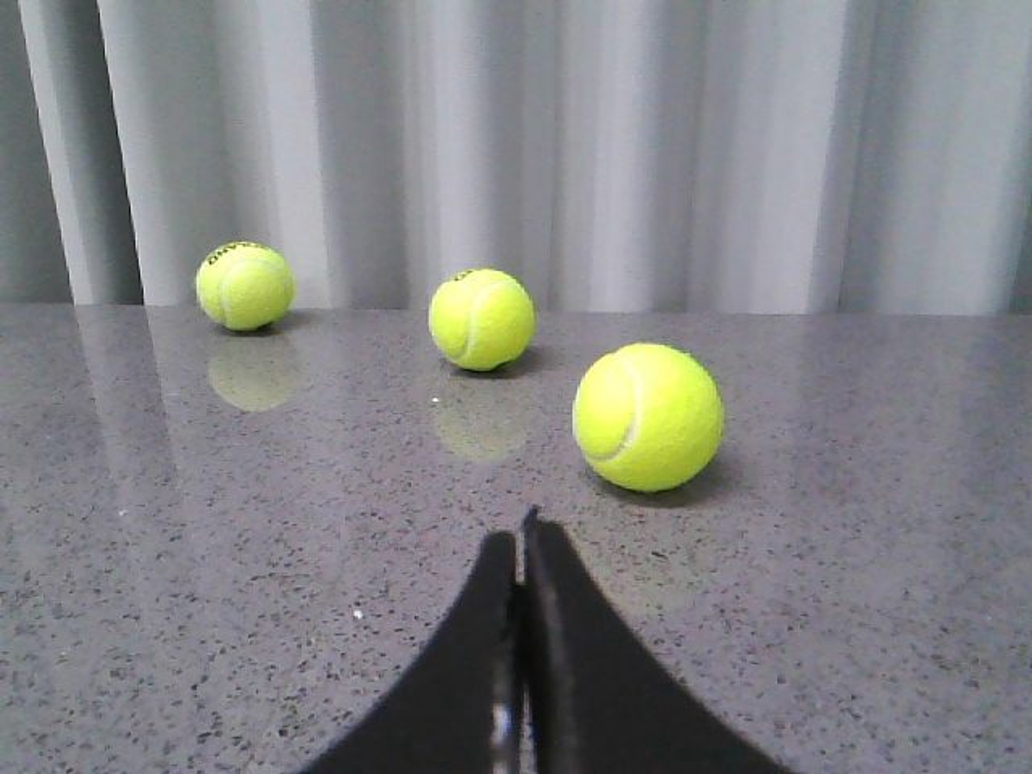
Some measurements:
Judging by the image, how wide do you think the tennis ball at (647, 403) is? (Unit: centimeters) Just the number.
6.5
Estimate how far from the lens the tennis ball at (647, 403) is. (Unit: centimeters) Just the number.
33.5
